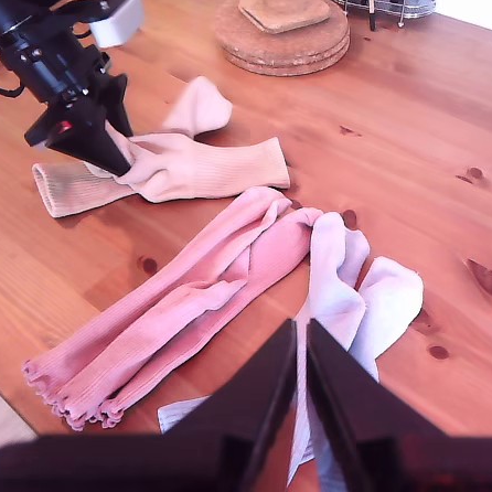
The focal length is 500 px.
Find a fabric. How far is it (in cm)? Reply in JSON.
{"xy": [129, 348], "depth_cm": 34.3}
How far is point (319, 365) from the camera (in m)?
0.10
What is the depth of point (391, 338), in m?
0.37
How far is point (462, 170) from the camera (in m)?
0.52
